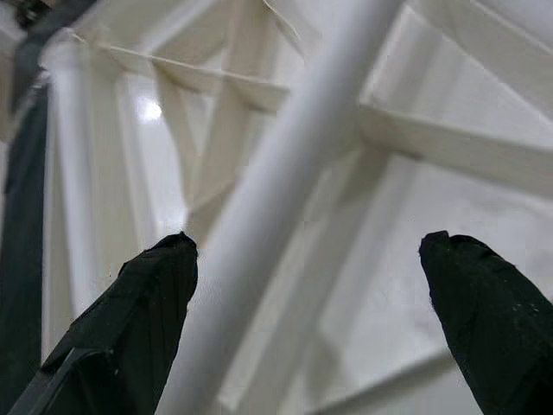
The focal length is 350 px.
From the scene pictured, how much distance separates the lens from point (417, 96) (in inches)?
6.94

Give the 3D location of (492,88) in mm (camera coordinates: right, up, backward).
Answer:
(100, 54, -161)

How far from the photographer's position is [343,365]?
150 millimetres

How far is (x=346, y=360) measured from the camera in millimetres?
150

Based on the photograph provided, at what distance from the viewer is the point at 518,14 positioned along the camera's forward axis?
151 millimetres

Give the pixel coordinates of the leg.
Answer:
(285, 207)

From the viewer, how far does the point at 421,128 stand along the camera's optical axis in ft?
0.499

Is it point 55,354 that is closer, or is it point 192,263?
point 55,354

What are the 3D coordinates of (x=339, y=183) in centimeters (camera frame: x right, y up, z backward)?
(3.2, 1.1, -18.1)

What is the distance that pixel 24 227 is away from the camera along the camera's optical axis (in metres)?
0.331

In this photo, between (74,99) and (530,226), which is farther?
(74,99)

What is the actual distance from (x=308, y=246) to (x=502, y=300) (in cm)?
11.1

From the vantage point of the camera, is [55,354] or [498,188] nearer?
[55,354]

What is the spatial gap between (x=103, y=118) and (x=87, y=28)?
12.3 cm

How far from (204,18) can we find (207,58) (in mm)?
28

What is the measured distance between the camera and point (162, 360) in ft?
0.256

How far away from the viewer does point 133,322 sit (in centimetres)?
6.5

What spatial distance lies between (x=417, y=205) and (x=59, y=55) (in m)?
0.353
